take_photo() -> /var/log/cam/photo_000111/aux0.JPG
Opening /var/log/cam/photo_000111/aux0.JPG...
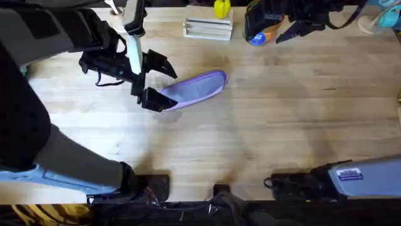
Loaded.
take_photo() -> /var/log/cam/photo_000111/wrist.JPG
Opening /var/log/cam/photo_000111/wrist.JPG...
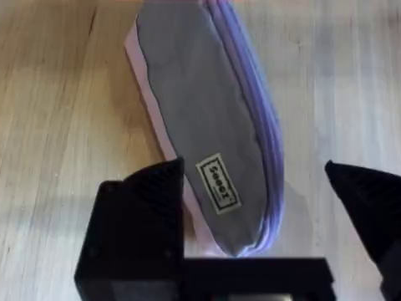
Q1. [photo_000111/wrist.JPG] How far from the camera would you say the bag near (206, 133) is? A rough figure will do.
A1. 8 inches

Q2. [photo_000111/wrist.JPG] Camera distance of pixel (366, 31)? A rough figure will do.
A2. 14 inches

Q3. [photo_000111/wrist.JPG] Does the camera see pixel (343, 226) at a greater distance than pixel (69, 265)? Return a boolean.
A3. true

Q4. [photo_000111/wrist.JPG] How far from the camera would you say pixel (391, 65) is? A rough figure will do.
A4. 14 inches

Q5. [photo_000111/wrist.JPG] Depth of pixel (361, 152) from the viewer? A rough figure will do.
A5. 12 inches

